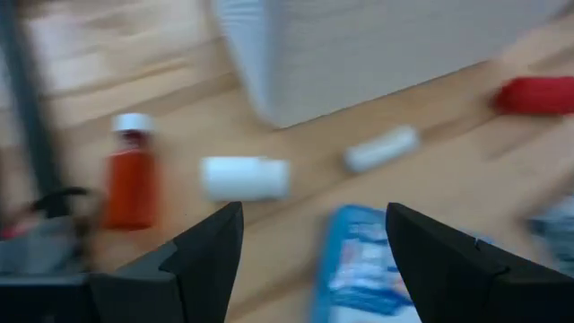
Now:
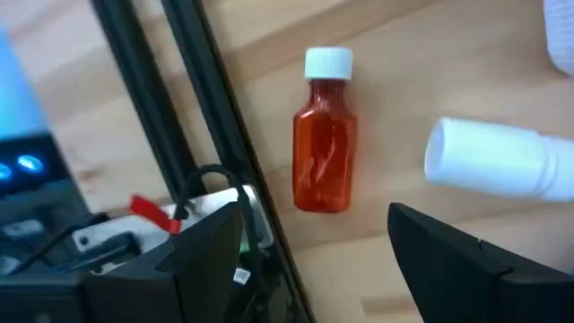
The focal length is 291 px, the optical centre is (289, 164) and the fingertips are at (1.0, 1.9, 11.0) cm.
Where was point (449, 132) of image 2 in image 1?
[211, 163]
